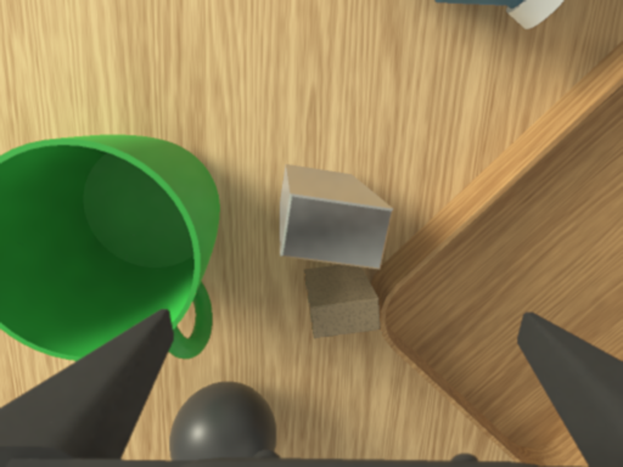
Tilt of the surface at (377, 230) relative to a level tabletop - 0°
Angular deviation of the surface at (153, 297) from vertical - 3°
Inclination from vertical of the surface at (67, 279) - 3°
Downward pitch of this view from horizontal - 74°
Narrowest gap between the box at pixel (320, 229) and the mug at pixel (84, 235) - 3.2 cm
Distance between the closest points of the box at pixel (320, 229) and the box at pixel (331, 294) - 3.3 cm
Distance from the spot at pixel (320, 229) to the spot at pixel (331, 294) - 7.8 cm
